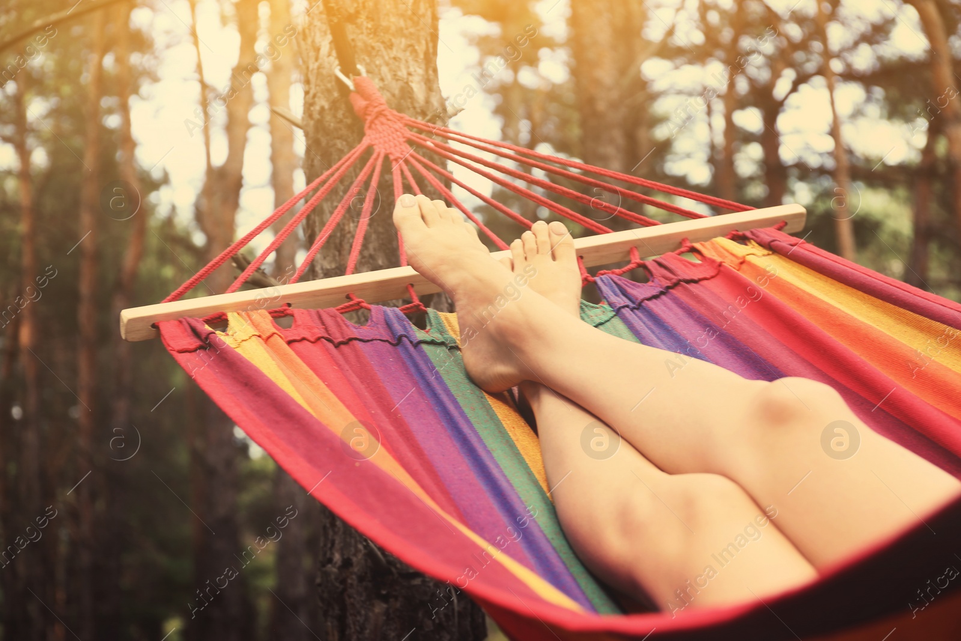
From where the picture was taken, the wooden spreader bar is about 102 centimetres away.
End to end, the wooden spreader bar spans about 78 centimetres.
